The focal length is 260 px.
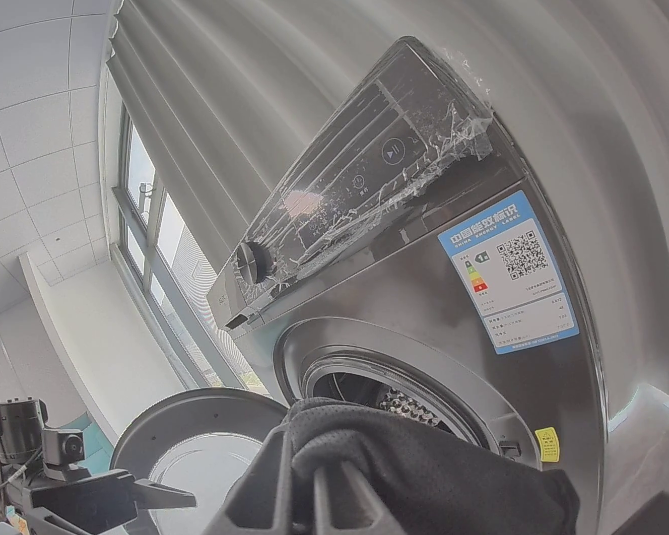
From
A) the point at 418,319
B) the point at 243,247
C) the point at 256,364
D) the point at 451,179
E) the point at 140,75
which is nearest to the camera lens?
the point at 451,179

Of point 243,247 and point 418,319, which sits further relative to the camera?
point 243,247

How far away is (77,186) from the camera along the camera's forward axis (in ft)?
6.186

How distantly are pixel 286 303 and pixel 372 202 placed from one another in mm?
192

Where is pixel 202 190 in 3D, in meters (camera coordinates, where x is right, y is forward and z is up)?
(-0.565, 1.039, 0.346)

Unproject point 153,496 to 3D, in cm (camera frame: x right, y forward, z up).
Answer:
(-16.4, 15.3, -21.4)

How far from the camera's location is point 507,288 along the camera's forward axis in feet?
0.558

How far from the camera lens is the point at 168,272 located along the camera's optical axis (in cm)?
246.7

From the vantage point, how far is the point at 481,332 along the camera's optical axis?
0.194m

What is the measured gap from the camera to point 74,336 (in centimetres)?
237.0

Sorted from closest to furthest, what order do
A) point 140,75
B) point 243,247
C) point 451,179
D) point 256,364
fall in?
1. point 451,179
2. point 243,247
3. point 256,364
4. point 140,75

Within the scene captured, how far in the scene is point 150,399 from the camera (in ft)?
8.750

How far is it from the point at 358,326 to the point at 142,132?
5.236ft

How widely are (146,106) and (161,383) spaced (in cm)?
335.0

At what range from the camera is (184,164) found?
1044 millimetres

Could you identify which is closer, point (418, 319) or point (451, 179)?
point (451, 179)

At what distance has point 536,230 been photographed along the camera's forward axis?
0.480 feet

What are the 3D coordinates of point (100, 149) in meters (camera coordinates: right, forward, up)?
(-2.164, 1.795, 1.187)

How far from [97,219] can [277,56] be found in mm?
3279

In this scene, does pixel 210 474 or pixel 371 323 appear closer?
pixel 371 323

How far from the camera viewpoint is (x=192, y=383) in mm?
3062

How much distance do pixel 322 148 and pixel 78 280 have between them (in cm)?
444.4

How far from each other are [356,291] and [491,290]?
4.85 inches
